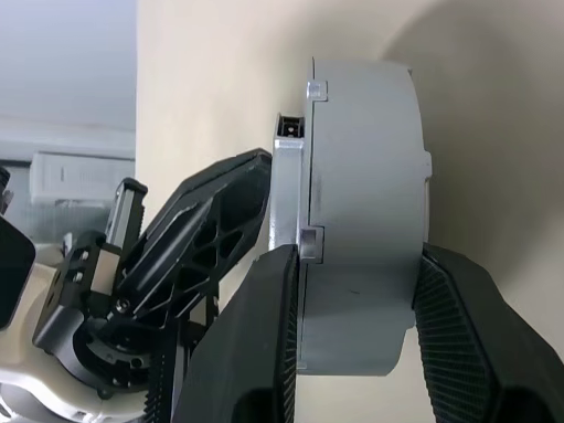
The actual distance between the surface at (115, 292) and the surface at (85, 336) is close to 2.0 cm.
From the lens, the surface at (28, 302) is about 16.1 cm away.
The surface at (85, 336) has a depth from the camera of 15.2 cm.
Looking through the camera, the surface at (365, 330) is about 9.3 cm away.
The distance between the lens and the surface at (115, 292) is 14.9 cm.
